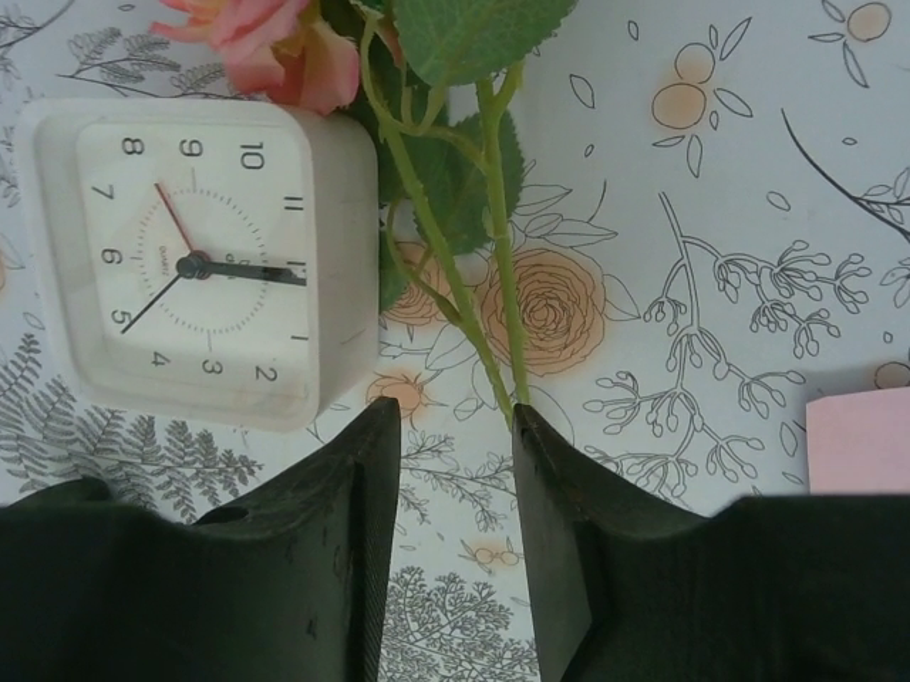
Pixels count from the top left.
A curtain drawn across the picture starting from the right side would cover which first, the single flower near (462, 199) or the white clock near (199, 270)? the single flower
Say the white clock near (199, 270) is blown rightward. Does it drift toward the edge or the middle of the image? the middle
